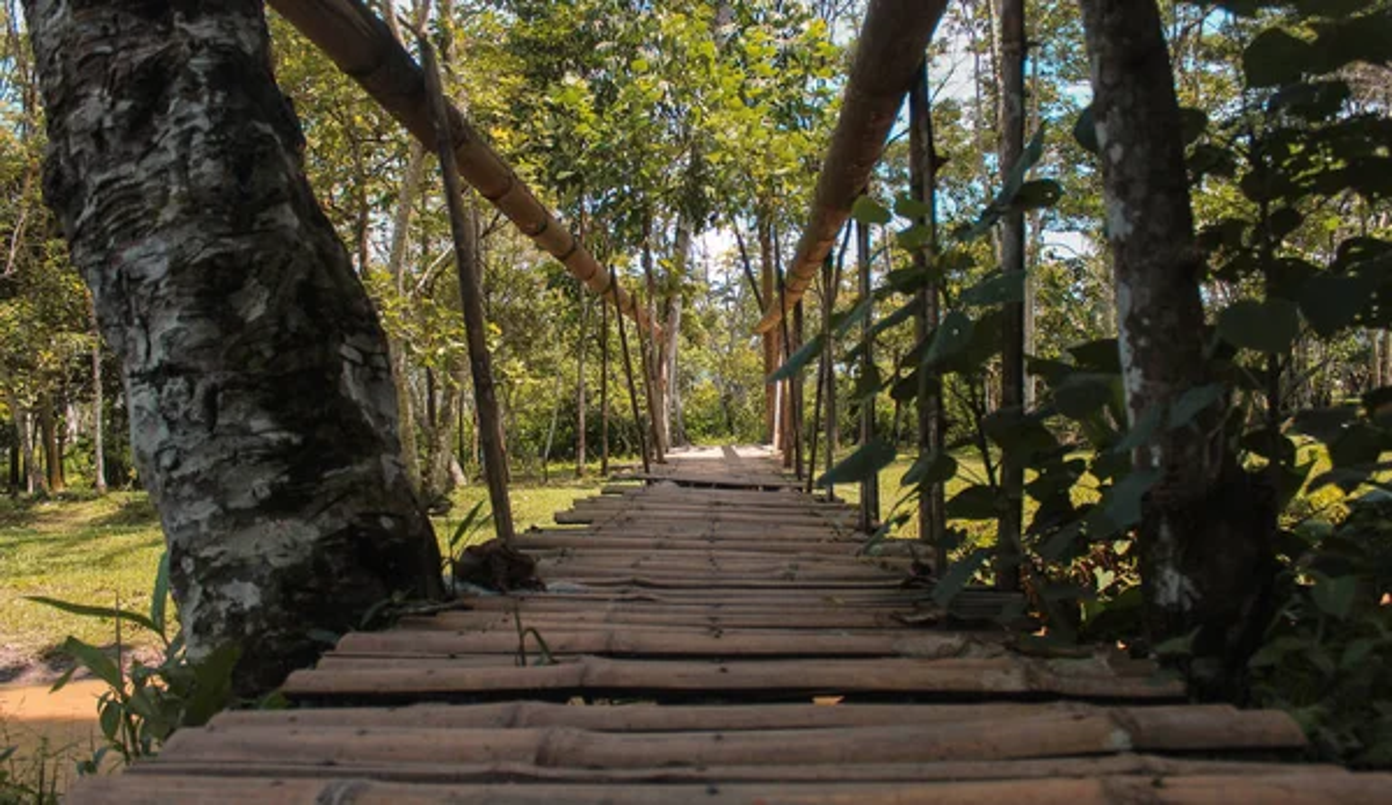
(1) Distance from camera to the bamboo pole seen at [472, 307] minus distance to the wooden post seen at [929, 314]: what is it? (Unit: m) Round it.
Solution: Roughly 0.4 m.
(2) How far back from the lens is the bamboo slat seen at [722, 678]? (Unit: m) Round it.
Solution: Roughly 1.5 m.
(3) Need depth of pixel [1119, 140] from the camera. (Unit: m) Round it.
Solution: Roughly 1.5 m.
